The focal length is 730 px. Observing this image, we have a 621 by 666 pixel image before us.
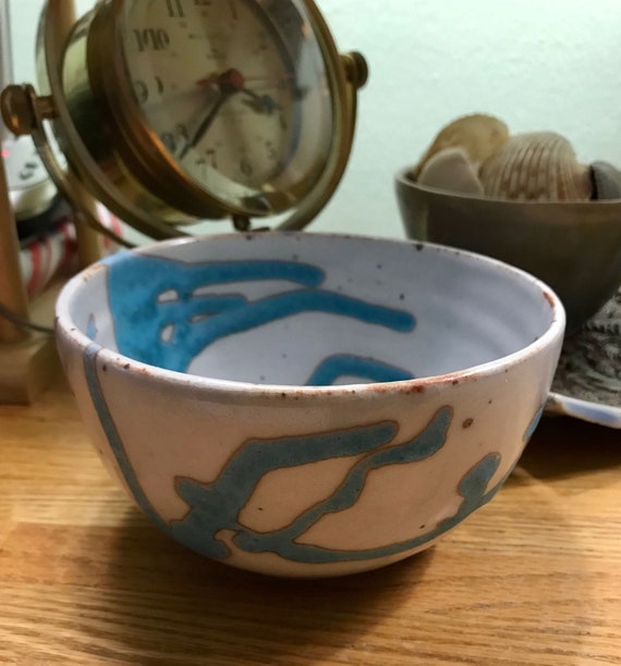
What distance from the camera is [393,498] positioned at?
0.23 meters

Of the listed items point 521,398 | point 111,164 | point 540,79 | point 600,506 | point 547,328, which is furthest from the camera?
point 540,79

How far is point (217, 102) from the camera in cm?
46

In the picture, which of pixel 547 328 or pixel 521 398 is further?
pixel 547 328

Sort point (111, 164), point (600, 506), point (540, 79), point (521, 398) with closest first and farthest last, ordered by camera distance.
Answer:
point (521, 398) < point (600, 506) < point (111, 164) < point (540, 79)

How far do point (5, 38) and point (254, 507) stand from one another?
456mm

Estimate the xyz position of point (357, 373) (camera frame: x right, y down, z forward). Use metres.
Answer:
(0.03, 0.02, 0.43)

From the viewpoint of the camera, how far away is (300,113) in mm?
477

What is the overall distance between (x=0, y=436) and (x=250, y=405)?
24cm

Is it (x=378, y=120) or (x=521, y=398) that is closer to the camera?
(x=521, y=398)

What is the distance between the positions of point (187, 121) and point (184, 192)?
45mm

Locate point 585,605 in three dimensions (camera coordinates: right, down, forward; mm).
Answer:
(105, 104, 279)

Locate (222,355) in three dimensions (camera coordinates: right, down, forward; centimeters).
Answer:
(-5, 1, 42)

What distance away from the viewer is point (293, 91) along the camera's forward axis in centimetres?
47

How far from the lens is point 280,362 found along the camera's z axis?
0.43m

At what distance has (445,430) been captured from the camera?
22cm

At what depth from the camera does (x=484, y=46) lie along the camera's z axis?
61 cm

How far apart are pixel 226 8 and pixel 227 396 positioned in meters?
0.32

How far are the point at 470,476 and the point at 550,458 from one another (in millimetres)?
156

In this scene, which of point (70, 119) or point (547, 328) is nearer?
point (547, 328)

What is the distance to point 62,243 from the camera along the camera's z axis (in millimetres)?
531

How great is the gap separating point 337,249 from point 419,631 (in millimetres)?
217

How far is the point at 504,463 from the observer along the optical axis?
25 centimetres
